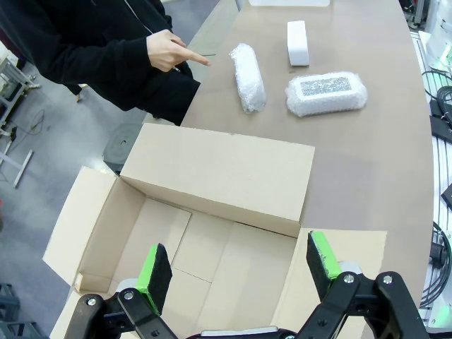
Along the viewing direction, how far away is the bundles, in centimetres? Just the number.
52.4
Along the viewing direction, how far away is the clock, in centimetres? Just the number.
54.6
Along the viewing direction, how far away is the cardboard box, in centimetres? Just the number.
40.4
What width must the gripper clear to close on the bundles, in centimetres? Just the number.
5.5
